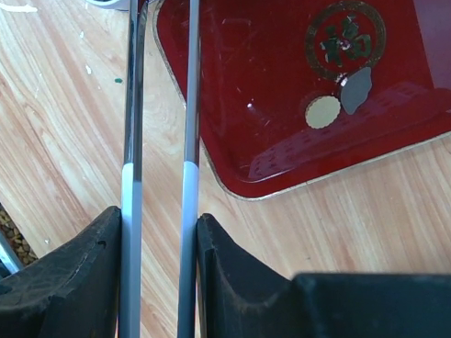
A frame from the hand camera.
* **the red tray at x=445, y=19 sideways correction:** right by 19 centimeters
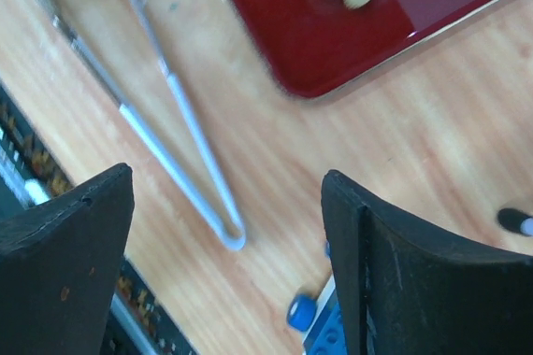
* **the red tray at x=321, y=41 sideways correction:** right by 7 centimeters
